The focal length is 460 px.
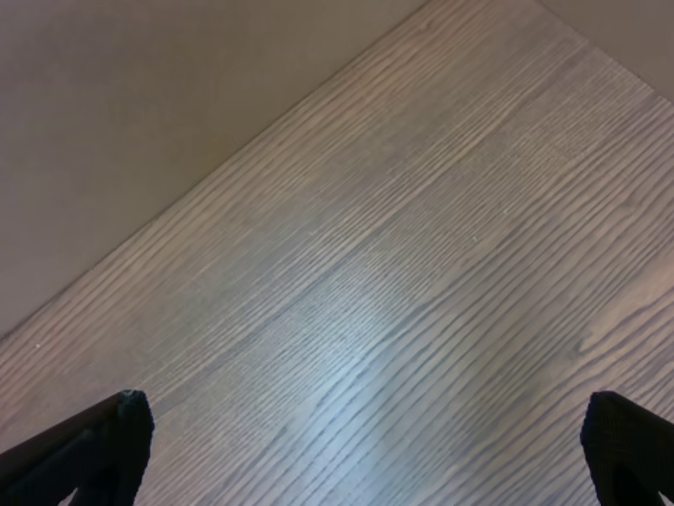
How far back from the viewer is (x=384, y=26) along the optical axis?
0.503 m

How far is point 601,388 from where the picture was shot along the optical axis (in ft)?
1.270

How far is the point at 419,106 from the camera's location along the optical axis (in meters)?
0.488

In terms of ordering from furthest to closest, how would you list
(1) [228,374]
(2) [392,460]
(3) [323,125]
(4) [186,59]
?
(3) [323,125] > (1) [228,374] > (2) [392,460] > (4) [186,59]

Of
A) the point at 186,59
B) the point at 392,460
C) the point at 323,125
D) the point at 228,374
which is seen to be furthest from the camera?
the point at 323,125

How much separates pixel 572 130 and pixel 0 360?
0.629 m

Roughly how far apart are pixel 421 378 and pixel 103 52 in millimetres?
360

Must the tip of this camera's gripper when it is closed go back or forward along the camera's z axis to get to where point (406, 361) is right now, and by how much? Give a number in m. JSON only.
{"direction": "forward", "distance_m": 0.323}

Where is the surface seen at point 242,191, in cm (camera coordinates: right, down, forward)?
(-10.0, -6.5, 48.9)

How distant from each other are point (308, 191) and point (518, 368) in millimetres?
267

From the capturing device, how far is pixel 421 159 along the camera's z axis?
471 mm

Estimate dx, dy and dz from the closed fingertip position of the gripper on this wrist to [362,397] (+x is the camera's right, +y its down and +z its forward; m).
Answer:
(0.019, 0.097, 0.320)

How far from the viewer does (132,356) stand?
0.457m

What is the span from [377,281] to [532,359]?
15.9 centimetres

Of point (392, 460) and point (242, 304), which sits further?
point (242, 304)

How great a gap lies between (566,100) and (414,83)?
161 millimetres

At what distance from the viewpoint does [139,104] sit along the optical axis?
373 millimetres

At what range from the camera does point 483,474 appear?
38.3 cm

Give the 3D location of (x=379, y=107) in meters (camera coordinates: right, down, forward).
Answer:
(0.047, -0.158, 0.494)

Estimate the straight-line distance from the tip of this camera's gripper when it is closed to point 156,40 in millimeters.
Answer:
340

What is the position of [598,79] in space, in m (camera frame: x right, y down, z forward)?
(0.279, -0.185, 0.468)

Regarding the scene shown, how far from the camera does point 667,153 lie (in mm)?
435

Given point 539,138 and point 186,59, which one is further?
point 539,138

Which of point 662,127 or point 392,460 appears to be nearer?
point 392,460

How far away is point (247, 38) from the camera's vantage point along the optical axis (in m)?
0.395

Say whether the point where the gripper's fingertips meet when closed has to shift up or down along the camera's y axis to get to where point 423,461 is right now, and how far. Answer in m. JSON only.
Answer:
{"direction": "down", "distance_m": 0.147}

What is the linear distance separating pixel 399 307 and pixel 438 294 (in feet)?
0.129
